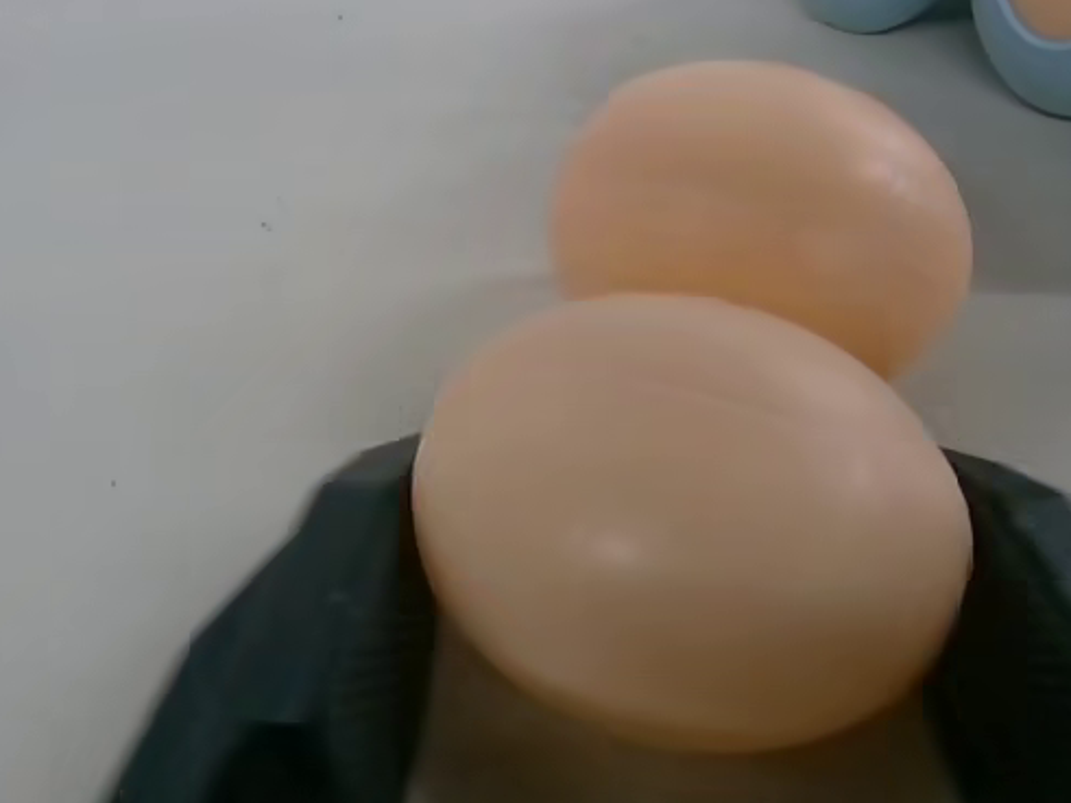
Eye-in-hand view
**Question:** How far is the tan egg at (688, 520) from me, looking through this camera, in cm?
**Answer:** 6.8

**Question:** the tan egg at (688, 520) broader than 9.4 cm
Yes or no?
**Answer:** no

